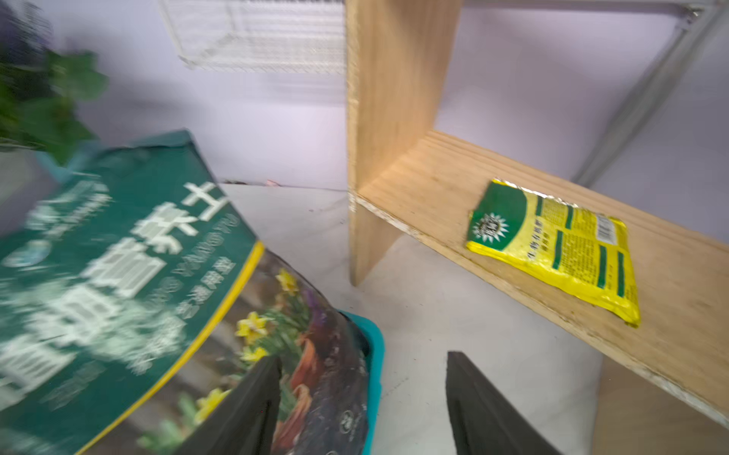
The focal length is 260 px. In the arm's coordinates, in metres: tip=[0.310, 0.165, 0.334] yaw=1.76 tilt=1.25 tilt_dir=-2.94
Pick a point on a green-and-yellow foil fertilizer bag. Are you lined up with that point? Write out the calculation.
Green-and-yellow foil fertilizer bag: at (558, 240)
Where the gripper would land if lowered straight down: (364, 424)
Error right in the image ≈ 0.184 m
Error up in the image ≈ 0.131 m
Image right, in the arm's axes = (cos(yaw), sin(yaw)) = (cos(1.76), sin(1.76)) = (-0.188, 0.982)
Image up, in the arm's axes = (-sin(yaw), cos(yaw)) = (-0.982, -0.188)
Move = error right × image right + error up × image up = 0.184 × (-0.188, 0.982) + 0.131 × (-0.982, -0.188) = (-0.163, 0.156) m
New position = tip + move = (0.310, 0.165) + (-0.163, 0.156) = (0.147, 0.321) m
Length of the move = √((-0.163)² + 0.156²) = 0.226 m
Lined up (within 0.02 m)? 0.226 ≥ 0.02, so no
